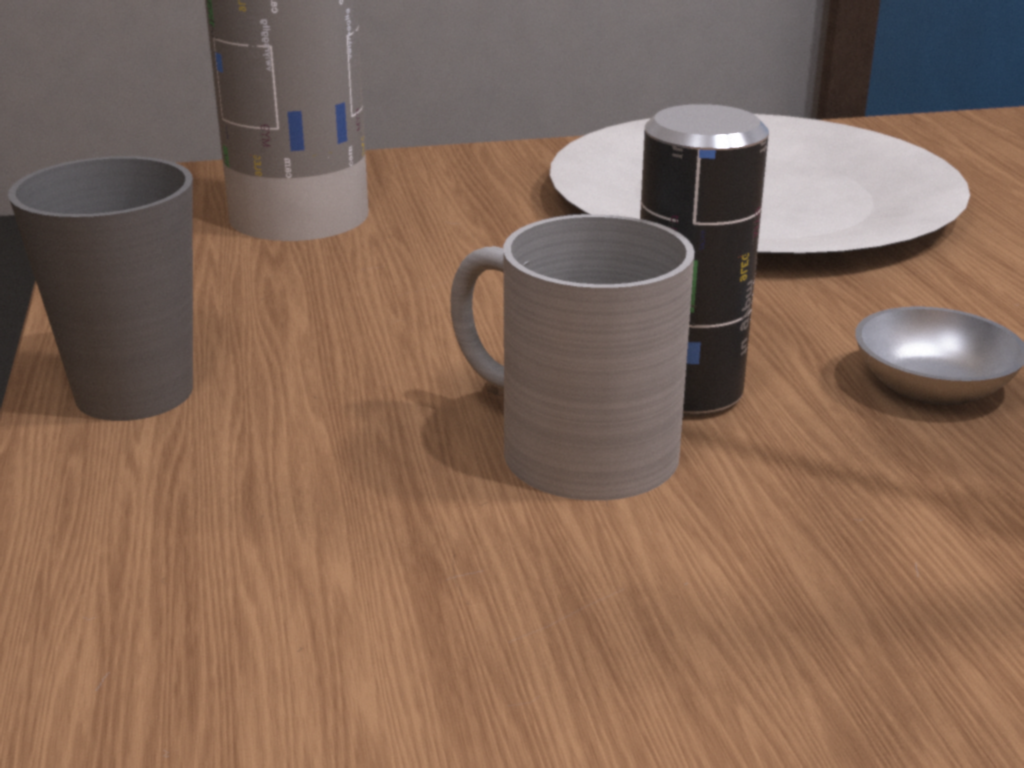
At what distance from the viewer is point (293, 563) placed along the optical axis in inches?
19.64

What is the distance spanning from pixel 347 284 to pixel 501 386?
0.183 m

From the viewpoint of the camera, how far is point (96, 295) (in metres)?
0.557

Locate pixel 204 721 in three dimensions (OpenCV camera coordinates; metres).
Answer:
(-0.100, 0.110, 0.423)

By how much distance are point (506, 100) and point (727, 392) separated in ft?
8.366

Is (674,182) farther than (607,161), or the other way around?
(607,161)

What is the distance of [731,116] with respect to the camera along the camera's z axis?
0.559 meters

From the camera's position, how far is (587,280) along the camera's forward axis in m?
0.571

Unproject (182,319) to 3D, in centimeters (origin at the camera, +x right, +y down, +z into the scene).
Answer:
(-15.0, -2.9, 58.9)

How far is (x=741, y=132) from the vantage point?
53.9cm

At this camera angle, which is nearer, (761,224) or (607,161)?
(761,224)

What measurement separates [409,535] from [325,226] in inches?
12.75

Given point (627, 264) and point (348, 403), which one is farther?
point (348, 403)

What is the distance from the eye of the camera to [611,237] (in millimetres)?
560

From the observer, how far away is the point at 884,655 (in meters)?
0.452

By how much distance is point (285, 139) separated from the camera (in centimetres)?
75.7

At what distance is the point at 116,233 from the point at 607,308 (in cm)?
21.1
